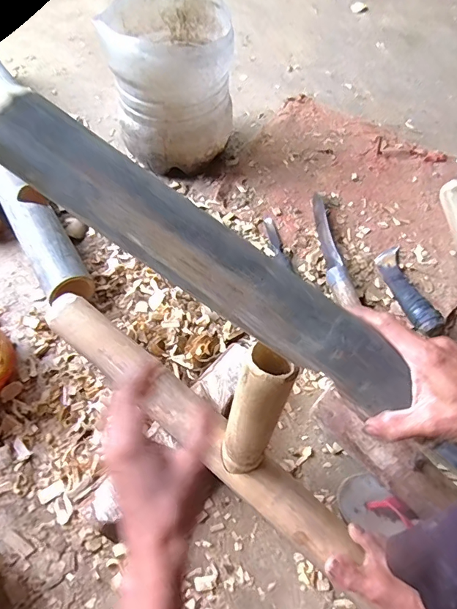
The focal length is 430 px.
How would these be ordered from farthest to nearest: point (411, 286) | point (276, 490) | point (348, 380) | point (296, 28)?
point (296, 28)
point (411, 286)
point (276, 490)
point (348, 380)

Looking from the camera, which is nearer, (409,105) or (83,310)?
(83,310)

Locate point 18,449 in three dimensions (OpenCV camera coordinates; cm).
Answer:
(-29.4, 20.4, 60.9)

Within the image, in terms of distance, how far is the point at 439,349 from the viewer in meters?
0.325

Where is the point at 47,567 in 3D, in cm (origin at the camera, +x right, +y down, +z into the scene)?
(-22.5, 32.8, 53.7)

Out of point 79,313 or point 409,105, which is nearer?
point 79,313

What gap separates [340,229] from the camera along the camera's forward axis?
0.851m

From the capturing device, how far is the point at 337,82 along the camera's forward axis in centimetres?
114.6

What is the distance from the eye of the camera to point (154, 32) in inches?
33.94

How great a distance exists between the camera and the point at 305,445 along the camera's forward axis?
63.1 centimetres

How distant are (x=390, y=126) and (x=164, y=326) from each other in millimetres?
756

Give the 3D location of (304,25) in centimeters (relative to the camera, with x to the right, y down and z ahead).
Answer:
(22.6, -83.2, 129.8)

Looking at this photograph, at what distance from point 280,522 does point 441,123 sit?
1000mm

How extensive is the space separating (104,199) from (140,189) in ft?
0.092

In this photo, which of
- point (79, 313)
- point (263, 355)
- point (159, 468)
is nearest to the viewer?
point (159, 468)

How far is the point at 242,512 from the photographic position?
58.3 cm

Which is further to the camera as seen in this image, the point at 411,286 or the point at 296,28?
the point at 296,28

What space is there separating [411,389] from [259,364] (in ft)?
0.412

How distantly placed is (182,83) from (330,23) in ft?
2.758

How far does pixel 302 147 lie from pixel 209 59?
13.02 inches

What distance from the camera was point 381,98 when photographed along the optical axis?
1.110 metres

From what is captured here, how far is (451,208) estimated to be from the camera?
0.830 meters

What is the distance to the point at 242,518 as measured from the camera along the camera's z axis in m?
0.579
